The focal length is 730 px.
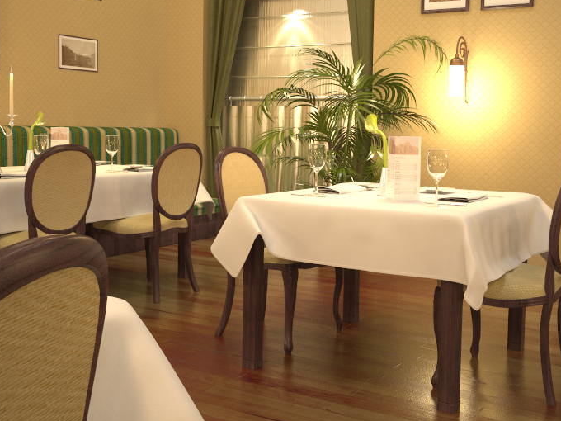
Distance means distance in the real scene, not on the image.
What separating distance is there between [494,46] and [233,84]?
9.06 ft

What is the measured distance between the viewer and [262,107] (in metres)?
5.62

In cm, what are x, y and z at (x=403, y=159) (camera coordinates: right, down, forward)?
(53, -22, 311)

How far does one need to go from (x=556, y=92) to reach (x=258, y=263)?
3259 millimetres

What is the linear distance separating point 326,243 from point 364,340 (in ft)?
3.10

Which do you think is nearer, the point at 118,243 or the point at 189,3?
the point at 118,243

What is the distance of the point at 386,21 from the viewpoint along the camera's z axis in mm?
6085

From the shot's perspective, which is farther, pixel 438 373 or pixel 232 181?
pixel 232 181

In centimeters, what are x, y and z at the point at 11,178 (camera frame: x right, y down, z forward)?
(-143, -17, 402)

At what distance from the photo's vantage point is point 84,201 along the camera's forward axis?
398 cm

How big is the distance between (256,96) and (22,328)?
21.5ft

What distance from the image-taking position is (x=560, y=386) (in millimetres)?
3027

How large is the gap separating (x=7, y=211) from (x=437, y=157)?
228 centimetres

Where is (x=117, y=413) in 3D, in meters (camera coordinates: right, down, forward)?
(-0.25, 0.31, 1.17)

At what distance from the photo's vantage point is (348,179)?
548 centimetres

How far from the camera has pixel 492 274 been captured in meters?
2.74

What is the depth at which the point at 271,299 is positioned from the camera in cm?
455

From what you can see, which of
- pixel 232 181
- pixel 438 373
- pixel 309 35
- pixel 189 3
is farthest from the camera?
pixel 189 3

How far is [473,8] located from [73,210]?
11.5 ft

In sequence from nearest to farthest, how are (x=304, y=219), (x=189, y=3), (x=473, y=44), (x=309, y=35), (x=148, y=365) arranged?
(x=148, y=365) → (x=304, y=219) → (x=473, y=44) → (x=309, y=35) → (x=189, y=3)

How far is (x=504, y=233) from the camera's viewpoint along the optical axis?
301 cm

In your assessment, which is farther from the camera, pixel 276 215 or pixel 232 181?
pixel 232 181

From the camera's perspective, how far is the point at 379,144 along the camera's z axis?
5.96 metres
